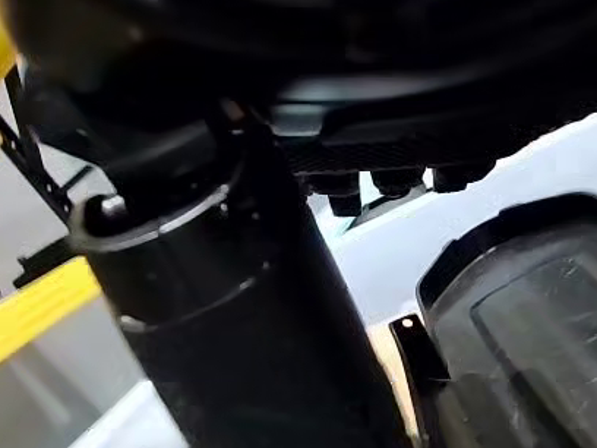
depth of pixel (x=347, y=63)

0.056 metres

i need the depth for pixel (x=198, y=429)

0.063 metres

Using depth, how far is pixel (x=347, y=63) from pixel (x=335, y=387)?

0.044 metres

